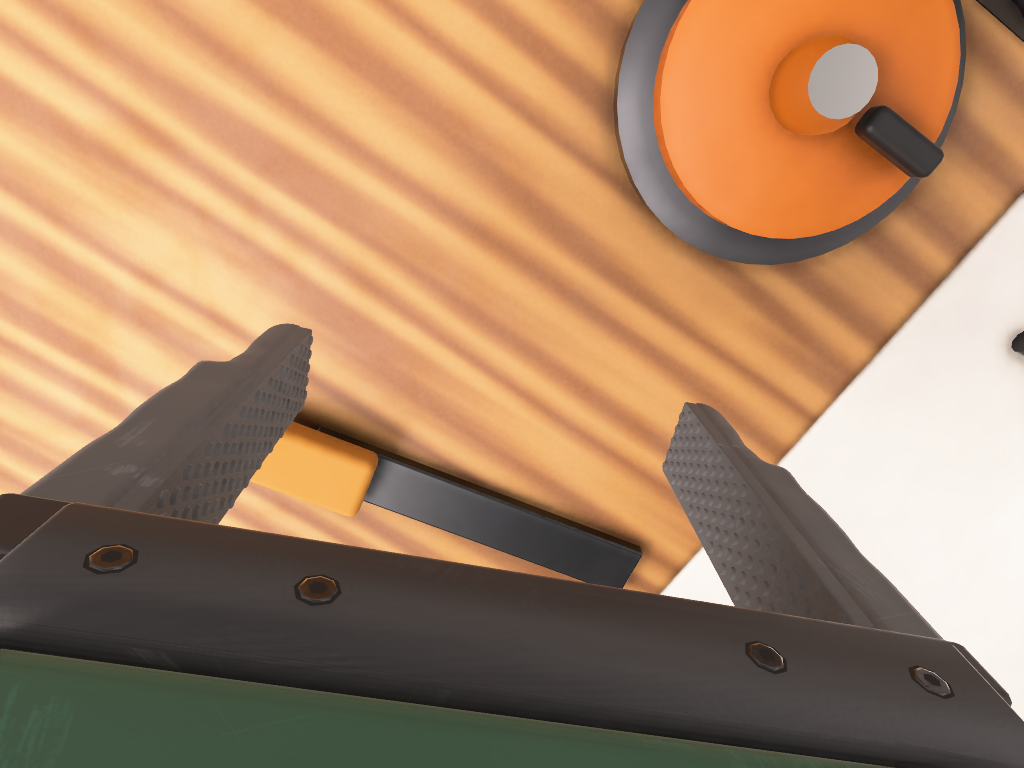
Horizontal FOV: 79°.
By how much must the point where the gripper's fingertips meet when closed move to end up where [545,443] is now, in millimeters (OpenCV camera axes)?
(20, 21, 94)

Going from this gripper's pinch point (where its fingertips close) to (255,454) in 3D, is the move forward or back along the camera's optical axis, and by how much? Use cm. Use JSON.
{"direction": "back", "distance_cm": 4.3}

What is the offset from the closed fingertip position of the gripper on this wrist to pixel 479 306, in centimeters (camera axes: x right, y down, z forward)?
(-0.9, -3.8, 7.2)

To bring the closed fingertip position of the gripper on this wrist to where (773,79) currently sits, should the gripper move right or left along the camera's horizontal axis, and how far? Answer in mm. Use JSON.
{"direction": "right", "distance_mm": 88}

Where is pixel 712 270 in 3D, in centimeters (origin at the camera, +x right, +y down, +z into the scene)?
(8.1, -4.6, 25.1)

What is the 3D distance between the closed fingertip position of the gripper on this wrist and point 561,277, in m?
0.087

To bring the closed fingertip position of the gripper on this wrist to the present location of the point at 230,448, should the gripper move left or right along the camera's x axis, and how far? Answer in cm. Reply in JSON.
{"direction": "left", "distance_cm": 5.0}

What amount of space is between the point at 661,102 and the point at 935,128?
9.0 cm

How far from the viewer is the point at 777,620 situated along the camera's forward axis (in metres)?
0.078

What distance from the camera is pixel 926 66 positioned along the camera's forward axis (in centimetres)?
19.7

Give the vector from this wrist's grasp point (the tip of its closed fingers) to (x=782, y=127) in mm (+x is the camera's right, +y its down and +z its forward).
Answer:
(93, -90, 19)

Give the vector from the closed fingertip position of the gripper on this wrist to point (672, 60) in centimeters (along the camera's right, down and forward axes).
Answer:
(5.6, -11.0, 1.5)

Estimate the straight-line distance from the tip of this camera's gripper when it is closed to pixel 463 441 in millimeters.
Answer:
98

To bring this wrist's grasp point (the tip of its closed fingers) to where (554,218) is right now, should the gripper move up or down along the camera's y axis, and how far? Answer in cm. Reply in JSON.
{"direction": "up", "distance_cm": 7.1}

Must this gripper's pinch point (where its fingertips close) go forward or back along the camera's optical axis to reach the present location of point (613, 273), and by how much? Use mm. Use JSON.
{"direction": "forward", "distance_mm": 66}

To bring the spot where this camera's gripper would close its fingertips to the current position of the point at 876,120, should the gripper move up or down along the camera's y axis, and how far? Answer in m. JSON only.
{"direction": "up", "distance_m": 0.086}

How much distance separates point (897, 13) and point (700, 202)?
7.8cm

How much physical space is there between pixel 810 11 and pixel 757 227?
0.066 metres

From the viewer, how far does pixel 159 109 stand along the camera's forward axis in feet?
0.766

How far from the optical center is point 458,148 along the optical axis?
0.775 feet
